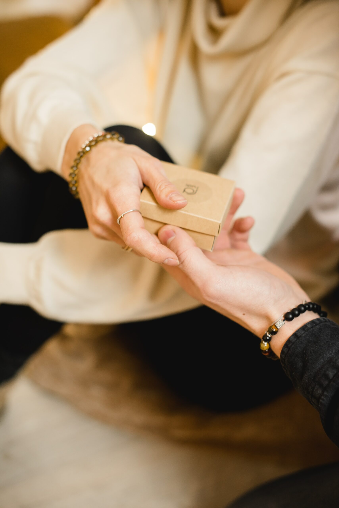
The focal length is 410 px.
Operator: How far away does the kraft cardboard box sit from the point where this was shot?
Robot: around 33.0 cm
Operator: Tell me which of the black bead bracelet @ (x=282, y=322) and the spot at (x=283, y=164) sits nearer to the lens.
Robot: the black bead bracelet @ (x=282, y=322)
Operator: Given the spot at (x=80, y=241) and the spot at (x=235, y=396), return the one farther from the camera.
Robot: the spot at (x=235, y=396)
